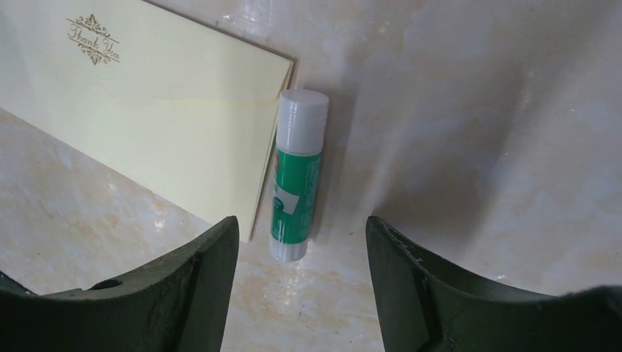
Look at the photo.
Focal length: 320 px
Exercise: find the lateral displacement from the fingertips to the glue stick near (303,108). 0.1 centimetres right
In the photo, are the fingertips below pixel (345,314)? no
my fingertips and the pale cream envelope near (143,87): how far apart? 11.2 centimetres
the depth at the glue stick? 12.5 centimetres
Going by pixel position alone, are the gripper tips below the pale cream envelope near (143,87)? yes
